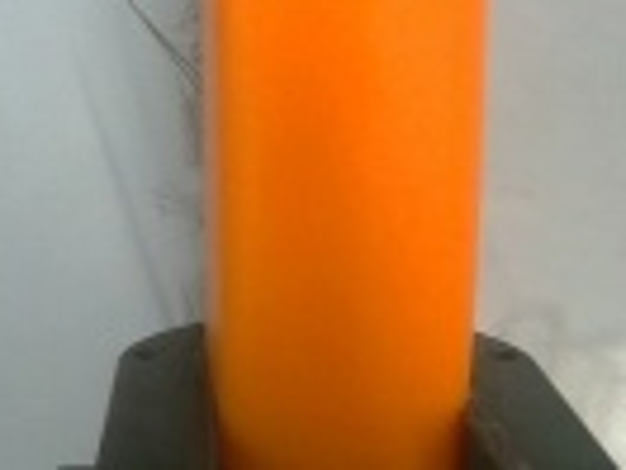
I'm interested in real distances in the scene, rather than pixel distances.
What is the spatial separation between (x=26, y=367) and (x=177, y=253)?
1.25 inches

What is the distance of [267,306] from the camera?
8.5 cm

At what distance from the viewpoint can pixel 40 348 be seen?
0.551ft

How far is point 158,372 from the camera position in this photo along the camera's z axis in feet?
0.317

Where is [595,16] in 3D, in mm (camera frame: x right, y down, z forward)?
(45, -34, 175)

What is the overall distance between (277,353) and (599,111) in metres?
0.102

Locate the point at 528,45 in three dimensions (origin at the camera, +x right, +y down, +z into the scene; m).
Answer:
(0.034, -0.030, 0.175)

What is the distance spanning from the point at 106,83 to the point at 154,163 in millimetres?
18

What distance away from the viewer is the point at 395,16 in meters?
0.082

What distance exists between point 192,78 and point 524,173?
58mm

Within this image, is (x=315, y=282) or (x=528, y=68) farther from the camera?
(x=528, y=68)

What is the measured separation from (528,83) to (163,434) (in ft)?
0.357

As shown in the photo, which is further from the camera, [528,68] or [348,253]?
[528,68]

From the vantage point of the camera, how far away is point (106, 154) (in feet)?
0.579

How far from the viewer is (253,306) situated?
8.5 cm

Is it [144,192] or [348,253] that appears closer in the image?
[348,253]

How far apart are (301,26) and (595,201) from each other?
3.77 inches

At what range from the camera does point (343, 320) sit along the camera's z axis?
0.084m

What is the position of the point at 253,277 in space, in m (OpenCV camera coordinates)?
(-0.005, 0.004, 0.085)

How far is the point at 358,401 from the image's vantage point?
0.084 metres

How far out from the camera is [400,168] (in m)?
0.083
